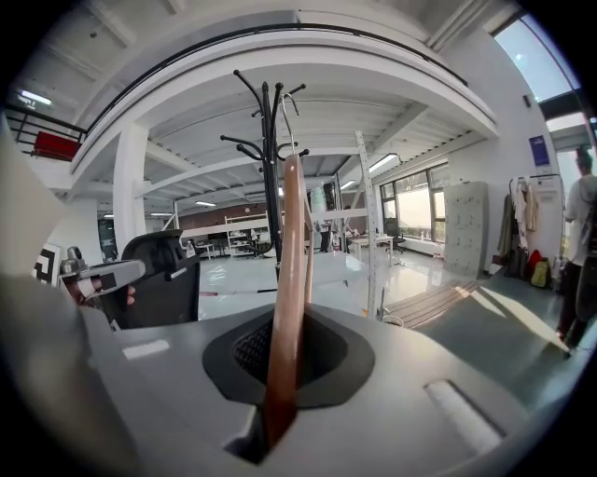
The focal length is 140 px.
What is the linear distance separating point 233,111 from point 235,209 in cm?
356.0

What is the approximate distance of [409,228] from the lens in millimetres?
3983

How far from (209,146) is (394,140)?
3494 mm

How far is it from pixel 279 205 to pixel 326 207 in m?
0.511

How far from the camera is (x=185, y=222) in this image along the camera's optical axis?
4.712 metres

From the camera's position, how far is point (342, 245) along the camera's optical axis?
4.769 ft

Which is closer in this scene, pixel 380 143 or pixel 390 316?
pixel 390 316

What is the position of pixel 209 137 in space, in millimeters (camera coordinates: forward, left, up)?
(1692, 1347, 1470)

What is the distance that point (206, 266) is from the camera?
142.2cm

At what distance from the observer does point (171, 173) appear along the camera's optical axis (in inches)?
90.23

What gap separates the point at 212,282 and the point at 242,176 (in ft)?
3.015

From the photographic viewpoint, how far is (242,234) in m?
4.807

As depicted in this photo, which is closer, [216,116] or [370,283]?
[370,283]

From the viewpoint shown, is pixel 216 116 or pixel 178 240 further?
pixel 216 116

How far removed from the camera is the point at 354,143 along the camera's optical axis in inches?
97.13

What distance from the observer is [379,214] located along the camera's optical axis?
4541mm

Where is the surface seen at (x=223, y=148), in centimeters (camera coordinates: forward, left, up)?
(211.1, 132.0, 151.3)
